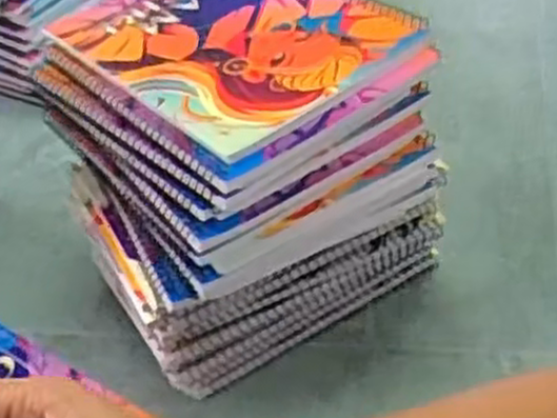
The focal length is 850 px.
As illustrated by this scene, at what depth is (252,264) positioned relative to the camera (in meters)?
0.44

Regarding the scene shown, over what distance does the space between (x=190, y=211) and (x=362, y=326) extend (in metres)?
0.20

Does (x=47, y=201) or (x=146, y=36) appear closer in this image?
(x=146, y=36)

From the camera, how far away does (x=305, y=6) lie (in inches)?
19.82

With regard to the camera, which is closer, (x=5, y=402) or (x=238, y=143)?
(x=5, y=402)

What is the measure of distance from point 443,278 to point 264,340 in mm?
145

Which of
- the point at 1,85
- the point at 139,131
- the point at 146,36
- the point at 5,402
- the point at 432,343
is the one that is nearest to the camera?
the point at 5,402

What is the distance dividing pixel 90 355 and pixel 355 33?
29.1cm

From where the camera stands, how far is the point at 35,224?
72.5 centimetres

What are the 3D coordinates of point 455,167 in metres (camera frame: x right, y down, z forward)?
(0.150, -0.035, 0.711)

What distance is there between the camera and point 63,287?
655mm

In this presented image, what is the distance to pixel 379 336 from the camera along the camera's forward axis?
0.58 m

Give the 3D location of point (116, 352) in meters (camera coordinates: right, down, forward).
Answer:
(-0.112, 0.099, 0.596)

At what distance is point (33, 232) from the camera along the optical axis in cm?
71.8

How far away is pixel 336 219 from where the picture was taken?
46.5 cm

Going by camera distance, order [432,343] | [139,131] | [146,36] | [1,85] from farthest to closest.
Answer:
[1,85], [432,343], [146,36], [139,131]

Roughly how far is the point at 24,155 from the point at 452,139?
400mm

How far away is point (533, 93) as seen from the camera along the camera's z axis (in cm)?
81.6

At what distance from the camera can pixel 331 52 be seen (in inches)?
18.25

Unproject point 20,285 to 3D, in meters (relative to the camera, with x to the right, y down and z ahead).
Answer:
(-0.198, 0.059, 0.664)

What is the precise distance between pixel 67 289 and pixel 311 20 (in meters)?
0.29

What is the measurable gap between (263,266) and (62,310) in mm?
239

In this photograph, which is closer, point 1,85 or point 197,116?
point 197,116
